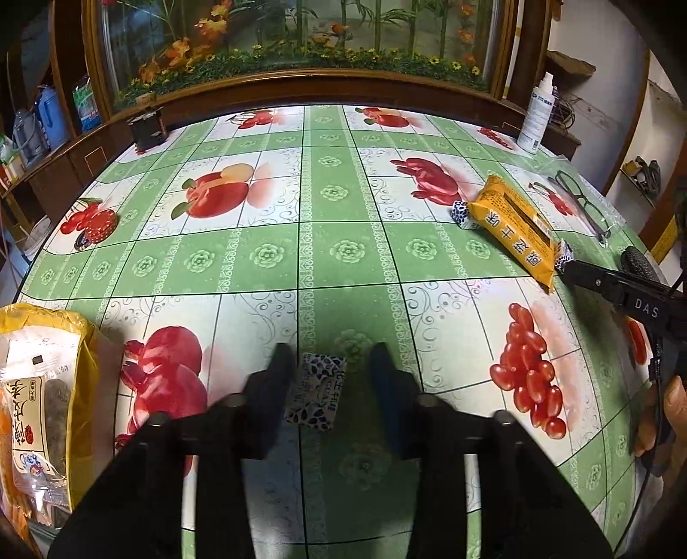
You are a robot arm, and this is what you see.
3D dist the small blue-and-white wrapped candy at (317, 394) to the fruit-patterned bench at (266, 254): 99 mm
the small blue-and-white wrapped candy at (317, 394) est. width: 19 mm
the small blue-and-white wrapped candy at (317, 394)/the fruit-patterned bench at (266, 254) farther from lens: the fruit-patterned bench
